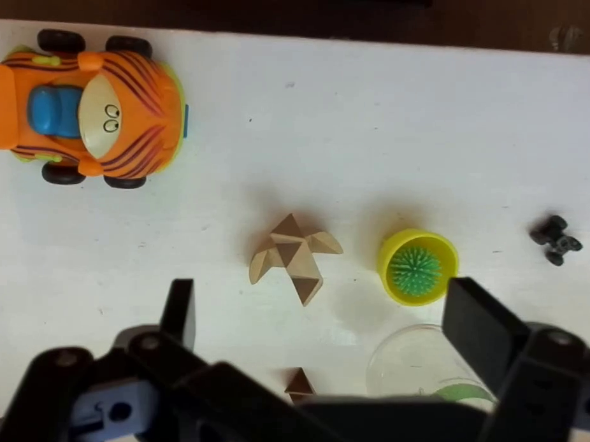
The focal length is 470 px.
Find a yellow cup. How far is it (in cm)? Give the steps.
Position in the image: (388, 267)
Opposite edges: (381, 281), (456, 251)
Size in pixels = √((456 − 381)² + (281 − 251)²) = 81 px
Actual size ≈ 5.6 cm
Depth = focal length × actual size / size in pixels = 470 × 5.6 / 81 = 32.5 cm
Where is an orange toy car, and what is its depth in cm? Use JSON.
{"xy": [136, 109], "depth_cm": 27.3}
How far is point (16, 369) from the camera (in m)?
0.385
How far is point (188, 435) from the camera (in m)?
0.097
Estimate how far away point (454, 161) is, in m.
0.349
